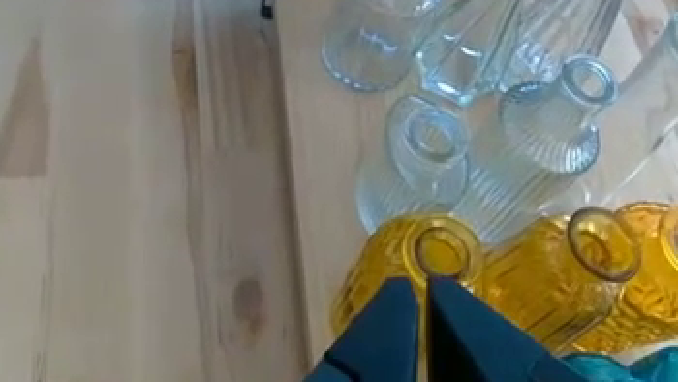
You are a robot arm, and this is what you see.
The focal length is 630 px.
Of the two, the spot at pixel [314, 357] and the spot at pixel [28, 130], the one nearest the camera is the spot at pixel [314, 357].
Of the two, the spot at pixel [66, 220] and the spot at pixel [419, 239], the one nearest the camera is the spot at pixel [419, 239].
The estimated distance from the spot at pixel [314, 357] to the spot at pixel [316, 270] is 0.05m.
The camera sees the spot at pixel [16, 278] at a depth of 0.36m.
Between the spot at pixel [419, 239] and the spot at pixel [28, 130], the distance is 0.27m.
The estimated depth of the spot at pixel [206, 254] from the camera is 0.39m.
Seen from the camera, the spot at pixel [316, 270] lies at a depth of 0.36m.
